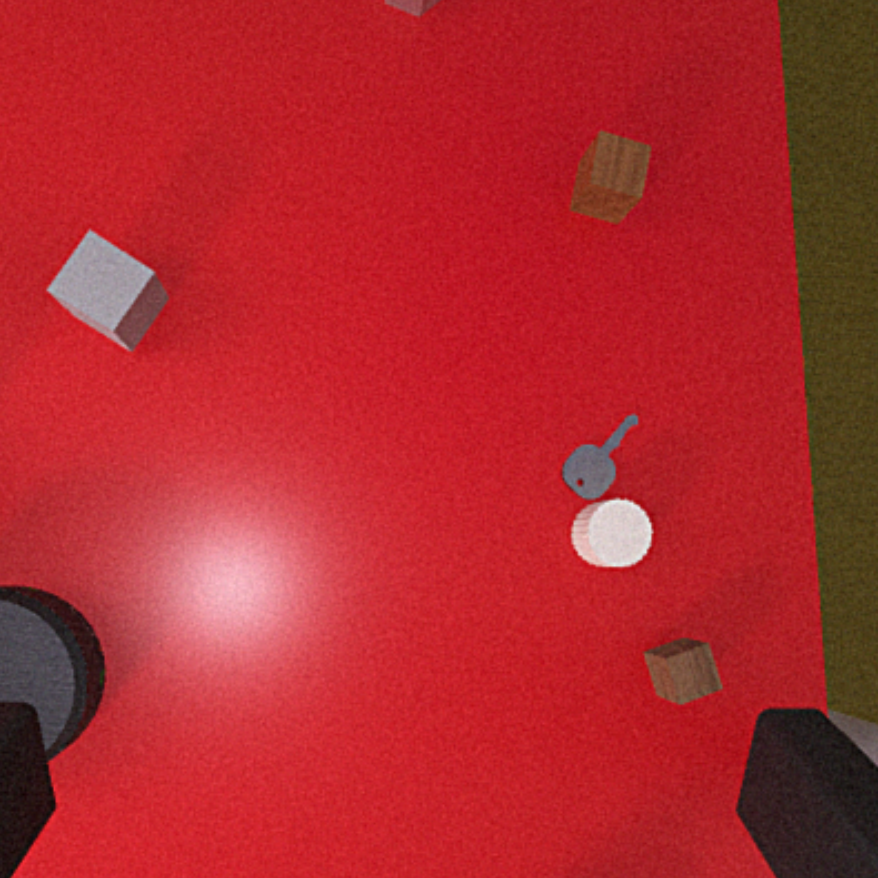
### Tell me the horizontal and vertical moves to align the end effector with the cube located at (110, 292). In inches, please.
left by 5.1, up by 2.3

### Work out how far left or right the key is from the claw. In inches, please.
right by 4.0

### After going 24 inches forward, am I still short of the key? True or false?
False.

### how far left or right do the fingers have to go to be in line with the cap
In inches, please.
right by 4.1

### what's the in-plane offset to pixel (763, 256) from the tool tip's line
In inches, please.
right by 8.0, up by 2.9

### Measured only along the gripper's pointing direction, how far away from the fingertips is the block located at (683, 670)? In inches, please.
8.5

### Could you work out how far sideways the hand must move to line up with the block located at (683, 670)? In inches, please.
right by 5.5

